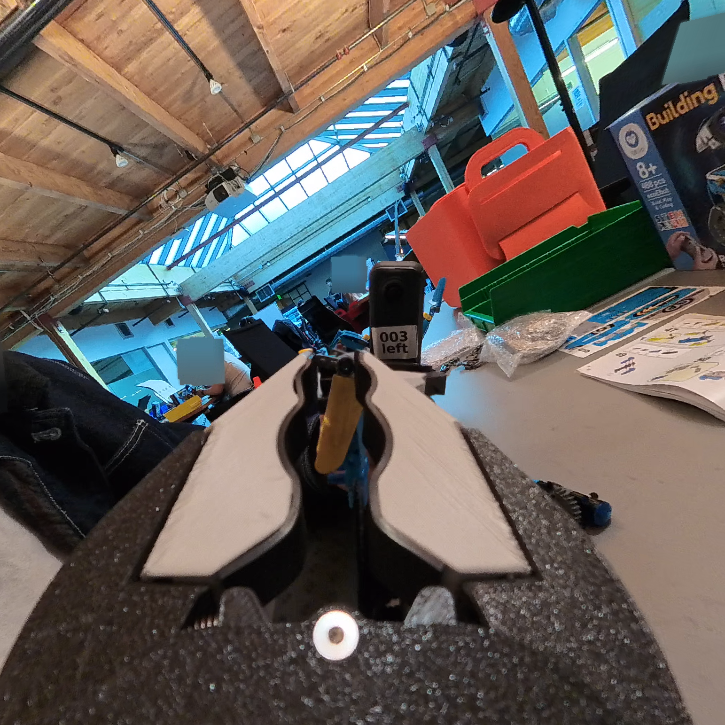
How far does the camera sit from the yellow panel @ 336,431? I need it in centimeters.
17.0 centimeters
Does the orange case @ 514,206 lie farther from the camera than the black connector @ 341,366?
yes
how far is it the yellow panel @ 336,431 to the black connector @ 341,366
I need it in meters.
0.039 meters
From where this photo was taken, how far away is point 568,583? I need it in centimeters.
6.1 centimeters
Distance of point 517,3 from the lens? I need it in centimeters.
260.4 centimeters
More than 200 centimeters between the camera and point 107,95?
yes
